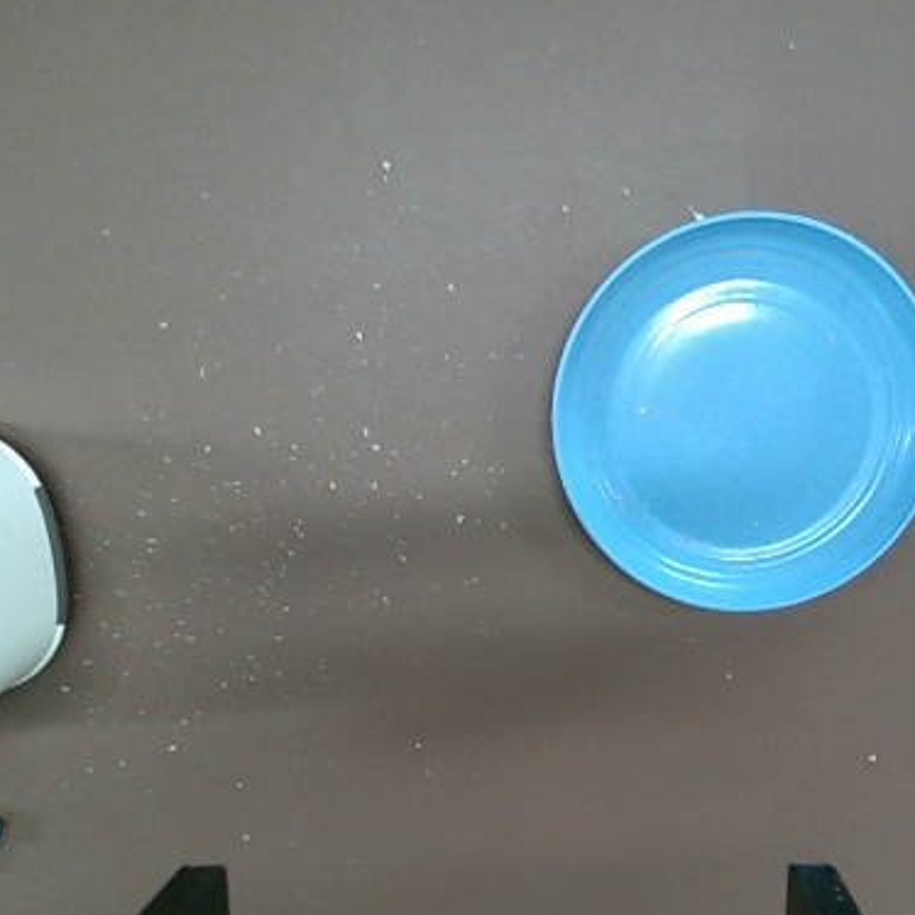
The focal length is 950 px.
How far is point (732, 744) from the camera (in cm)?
53.2
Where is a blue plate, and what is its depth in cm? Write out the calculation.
Location: (749, 402)
Edge pixels: (749, 214), (749, 610)
Apparent span = 610 - 214 = 396 px
Real span: about 19.8 cm
Distance from the camera = focal length * real span / apparent span = 950 * 19.8 / 396 = 47.5 cm
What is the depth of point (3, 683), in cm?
43.8
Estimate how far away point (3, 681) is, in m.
0.438
